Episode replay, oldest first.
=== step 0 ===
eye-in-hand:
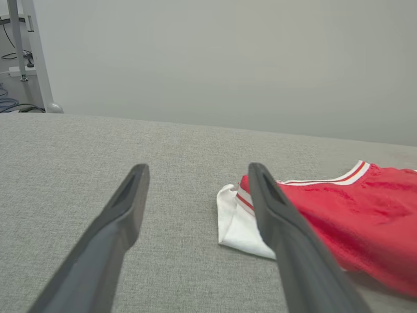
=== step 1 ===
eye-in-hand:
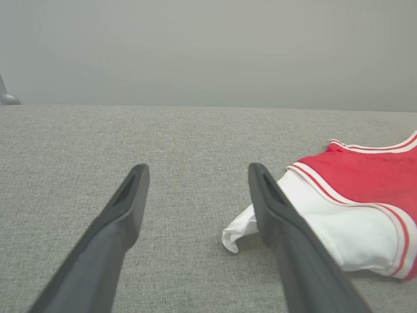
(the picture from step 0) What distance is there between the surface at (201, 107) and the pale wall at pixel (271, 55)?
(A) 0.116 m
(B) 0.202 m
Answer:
B
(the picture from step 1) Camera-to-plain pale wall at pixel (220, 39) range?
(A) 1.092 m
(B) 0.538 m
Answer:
B
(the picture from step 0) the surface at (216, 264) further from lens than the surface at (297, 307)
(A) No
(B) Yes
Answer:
B
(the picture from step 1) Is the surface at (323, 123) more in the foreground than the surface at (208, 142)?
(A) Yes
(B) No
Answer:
B
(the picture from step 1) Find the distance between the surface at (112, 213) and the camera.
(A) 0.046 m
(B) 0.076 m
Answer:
B
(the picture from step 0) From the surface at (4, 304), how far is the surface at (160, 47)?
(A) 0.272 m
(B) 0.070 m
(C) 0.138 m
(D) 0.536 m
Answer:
D
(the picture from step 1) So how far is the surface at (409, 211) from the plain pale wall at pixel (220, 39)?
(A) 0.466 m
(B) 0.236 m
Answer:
A
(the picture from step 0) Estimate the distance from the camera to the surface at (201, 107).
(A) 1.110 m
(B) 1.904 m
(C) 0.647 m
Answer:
C
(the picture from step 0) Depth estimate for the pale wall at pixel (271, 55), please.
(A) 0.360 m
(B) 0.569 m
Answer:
B
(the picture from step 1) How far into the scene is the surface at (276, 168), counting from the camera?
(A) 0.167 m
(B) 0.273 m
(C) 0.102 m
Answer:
B
